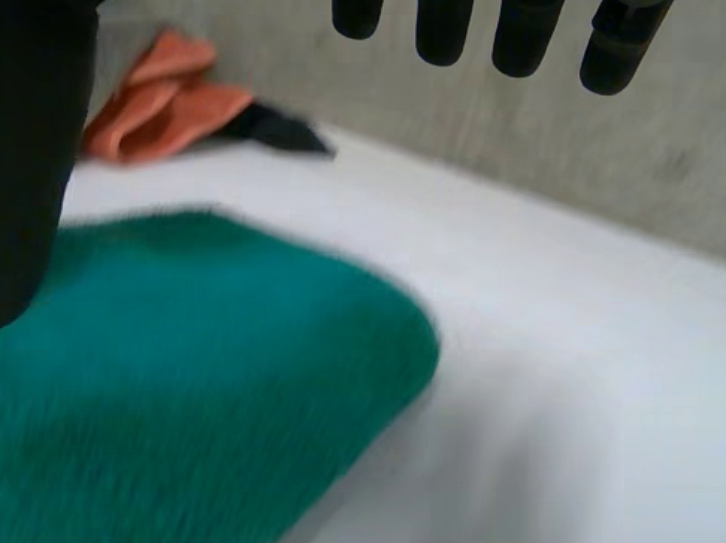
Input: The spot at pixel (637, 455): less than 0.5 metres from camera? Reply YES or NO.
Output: YES.
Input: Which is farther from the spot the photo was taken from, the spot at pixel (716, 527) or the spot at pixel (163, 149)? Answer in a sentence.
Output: It would be the spot at pixel (163, 149).
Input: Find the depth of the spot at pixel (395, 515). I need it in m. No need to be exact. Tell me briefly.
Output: Roughly 0.21 metres.
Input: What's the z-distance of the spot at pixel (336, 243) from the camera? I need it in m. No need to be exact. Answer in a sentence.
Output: The camera is 0.41 metres from the spot at pixel (336, 243).
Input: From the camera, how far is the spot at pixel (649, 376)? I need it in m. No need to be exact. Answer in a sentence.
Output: The camera is 0.33 metres from the spot at pixel (649, 376).
